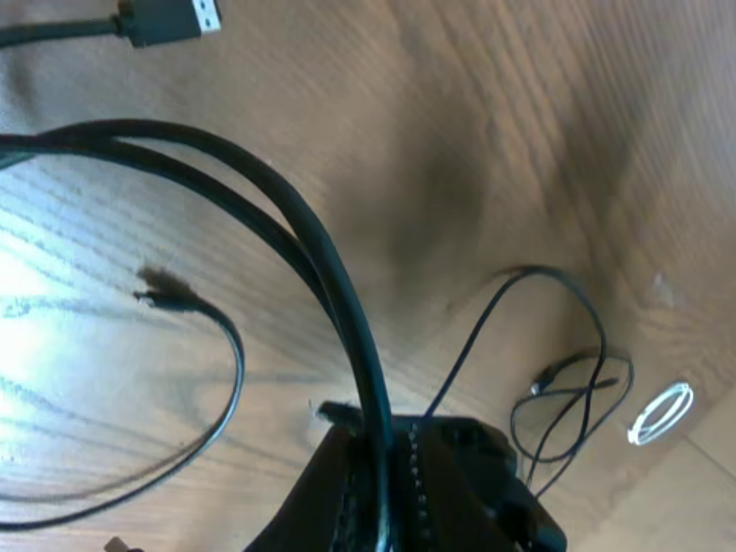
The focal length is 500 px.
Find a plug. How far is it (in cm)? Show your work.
Location: (157, 22)
Opposite edges: (120, 23), (220, 23)
Span in the image = 220 - 120 = 100 px
Real span: about 3.6 cm
Distance from the camera = focal length * real span / span in the image = 500 * 3.6 / 100 = 18.0 cm
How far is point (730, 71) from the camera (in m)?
0.379
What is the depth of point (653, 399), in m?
0.703
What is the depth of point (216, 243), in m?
0.247
